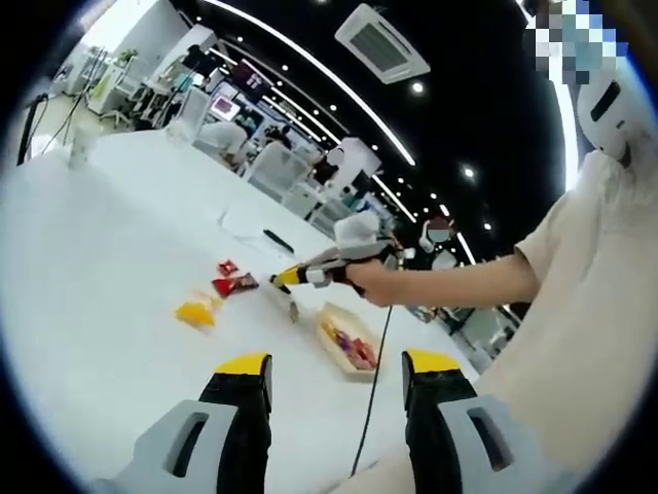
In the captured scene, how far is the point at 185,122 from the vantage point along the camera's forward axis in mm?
1270

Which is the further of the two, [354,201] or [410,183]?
[410,183]

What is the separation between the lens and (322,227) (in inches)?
128.90

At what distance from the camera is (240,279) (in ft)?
1.218

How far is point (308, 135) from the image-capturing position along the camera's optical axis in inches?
203.58

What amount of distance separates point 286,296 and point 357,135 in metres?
5.684

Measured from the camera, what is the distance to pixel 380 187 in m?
5.094

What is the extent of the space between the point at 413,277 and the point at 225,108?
2912 mm

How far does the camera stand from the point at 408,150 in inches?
157.00

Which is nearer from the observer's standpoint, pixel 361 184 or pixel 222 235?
pixel 222 235

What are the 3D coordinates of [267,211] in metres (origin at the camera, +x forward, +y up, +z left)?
(0.873, 0.170, 0.273)

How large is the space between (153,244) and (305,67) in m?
5.357

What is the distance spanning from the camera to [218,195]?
0.627 metres

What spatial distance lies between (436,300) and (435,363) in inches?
10.51

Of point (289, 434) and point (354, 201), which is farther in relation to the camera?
point (354, 201)

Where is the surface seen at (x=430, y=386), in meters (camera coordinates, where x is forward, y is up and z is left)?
(0.069, -0.053, -0.038)

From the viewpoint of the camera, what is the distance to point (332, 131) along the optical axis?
5.134 metres
